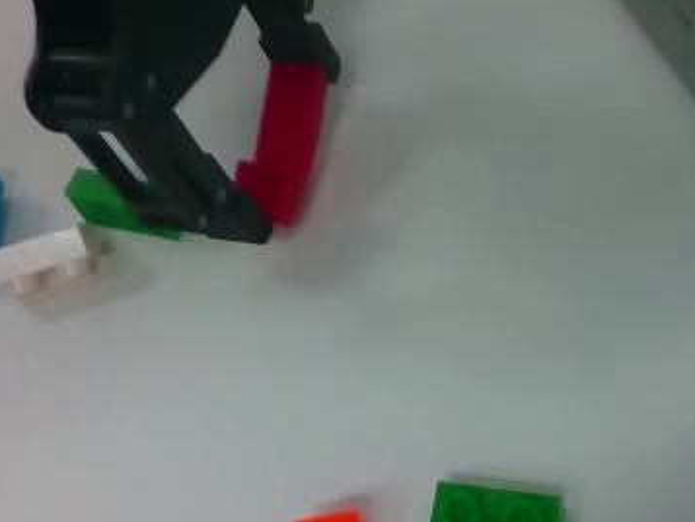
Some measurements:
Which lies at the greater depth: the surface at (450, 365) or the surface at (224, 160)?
The surface at (224, 160).
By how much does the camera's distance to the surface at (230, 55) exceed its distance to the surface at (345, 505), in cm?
8.1 centimeters.
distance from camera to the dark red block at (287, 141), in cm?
34.8 centimeters.
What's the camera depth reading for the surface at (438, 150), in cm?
34.4 centimeters.
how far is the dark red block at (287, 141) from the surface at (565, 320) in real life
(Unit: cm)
9.9 centimeters.
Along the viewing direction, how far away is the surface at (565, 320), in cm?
30.8 centimeters.
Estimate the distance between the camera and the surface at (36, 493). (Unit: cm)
32.6 centimeters.
